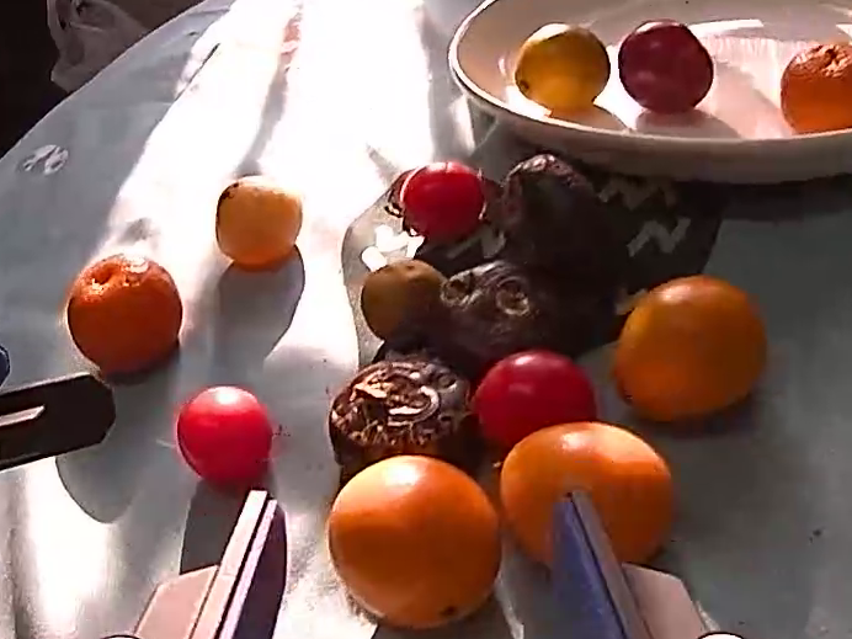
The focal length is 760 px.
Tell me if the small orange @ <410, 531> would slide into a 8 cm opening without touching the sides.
yes
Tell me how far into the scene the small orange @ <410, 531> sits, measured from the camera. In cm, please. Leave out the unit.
15.5
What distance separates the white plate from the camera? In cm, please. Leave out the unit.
37.1
